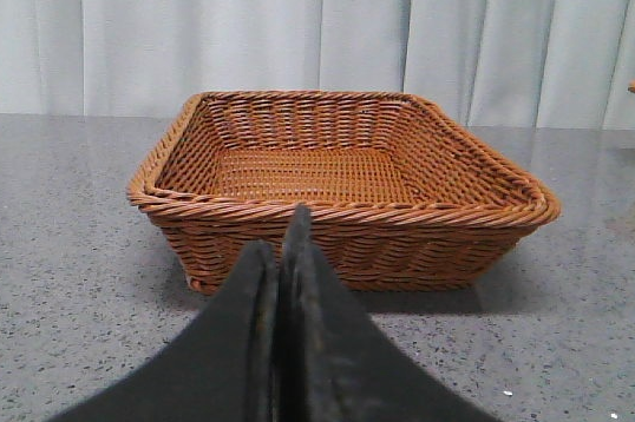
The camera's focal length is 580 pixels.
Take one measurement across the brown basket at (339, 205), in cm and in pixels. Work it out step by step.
True span ≈ 23.9 cm
Edges: (128, 194), (545, 187)
Span in the image = √((545 - 128)² + (194 - 187)²) = 417 px
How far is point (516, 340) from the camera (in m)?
0.307
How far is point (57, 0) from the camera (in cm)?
74.3
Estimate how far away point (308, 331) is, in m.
0.083
